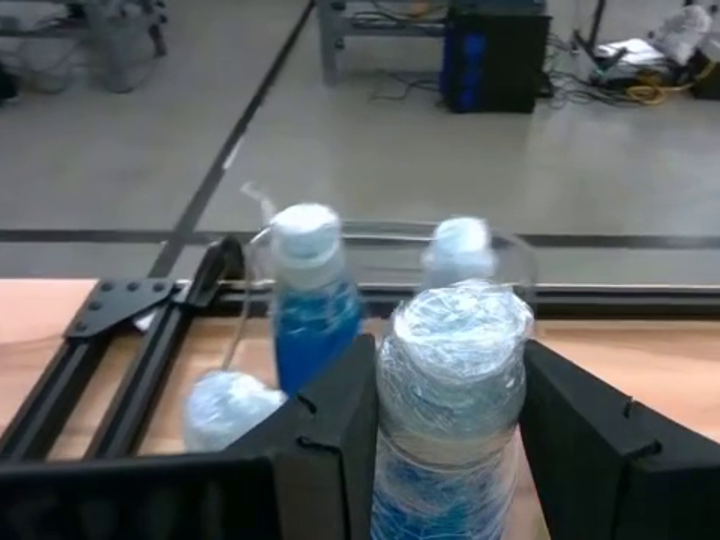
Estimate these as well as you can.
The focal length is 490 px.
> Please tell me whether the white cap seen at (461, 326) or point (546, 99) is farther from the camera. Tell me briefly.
Point (546, 99) is deeper.
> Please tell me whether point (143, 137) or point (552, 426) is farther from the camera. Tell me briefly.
Point (143, 137) is deeper.
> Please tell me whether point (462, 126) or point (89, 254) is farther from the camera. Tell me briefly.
Point (462, 126) is deeper.
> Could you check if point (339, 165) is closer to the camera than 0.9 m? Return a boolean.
False
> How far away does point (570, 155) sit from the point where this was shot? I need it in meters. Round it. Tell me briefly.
2.2 m, roughly.
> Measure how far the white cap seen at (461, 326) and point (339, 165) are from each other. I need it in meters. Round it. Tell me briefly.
Looks like 2.2 m.
